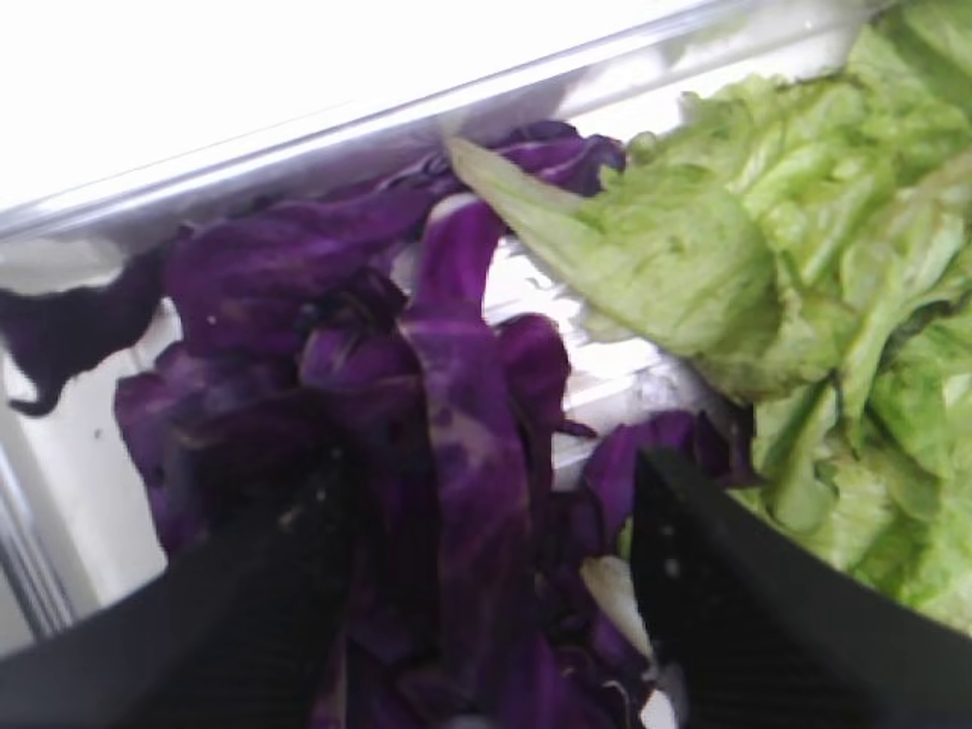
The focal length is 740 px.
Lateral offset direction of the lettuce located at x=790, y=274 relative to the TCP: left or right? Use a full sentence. To bring the tool in line with the lettuce located at x=790, y=274, nudge it right.
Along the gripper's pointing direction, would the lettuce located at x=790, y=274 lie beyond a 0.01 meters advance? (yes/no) yes
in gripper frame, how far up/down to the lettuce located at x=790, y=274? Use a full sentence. The gripper's vertical error to the lettuce located at x=790, y=274, expressed in its own frame, is 0.032 meters up.
